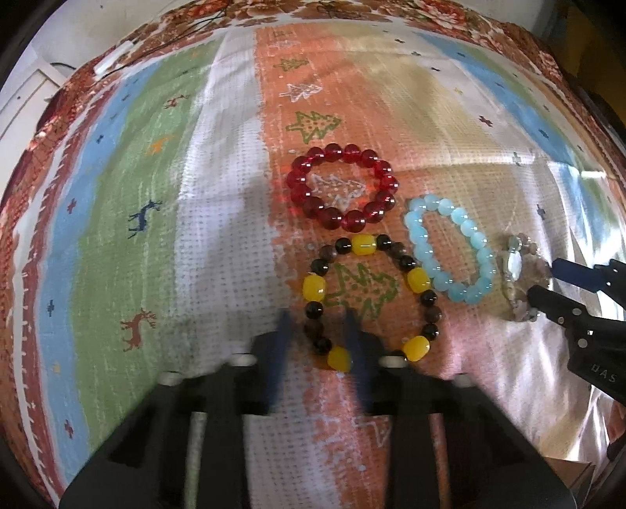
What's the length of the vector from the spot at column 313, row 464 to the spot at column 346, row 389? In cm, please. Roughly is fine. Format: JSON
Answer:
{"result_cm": 5}
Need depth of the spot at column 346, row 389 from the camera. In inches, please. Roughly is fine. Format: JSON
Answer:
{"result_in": 4}
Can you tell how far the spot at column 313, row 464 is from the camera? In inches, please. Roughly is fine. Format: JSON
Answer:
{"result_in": 4}
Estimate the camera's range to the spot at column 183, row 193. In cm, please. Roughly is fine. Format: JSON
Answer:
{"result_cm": 15}
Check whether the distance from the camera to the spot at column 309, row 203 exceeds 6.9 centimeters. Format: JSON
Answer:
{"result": true}
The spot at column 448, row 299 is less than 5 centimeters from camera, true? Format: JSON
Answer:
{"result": false}
